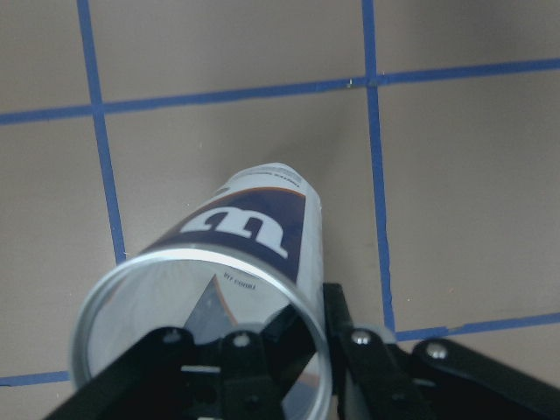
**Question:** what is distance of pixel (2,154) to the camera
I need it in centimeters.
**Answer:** The camera is 35.2 cm from pixel (2,154).

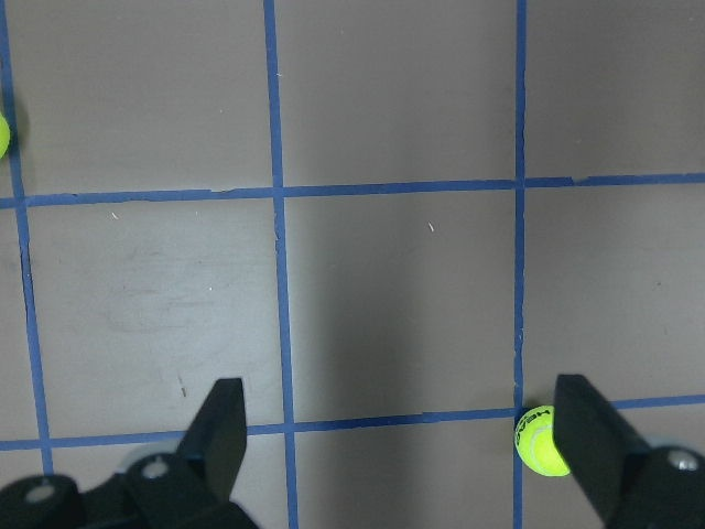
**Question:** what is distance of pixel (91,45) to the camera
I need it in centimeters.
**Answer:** The camera is 46.1 cm from pixel (91,45).

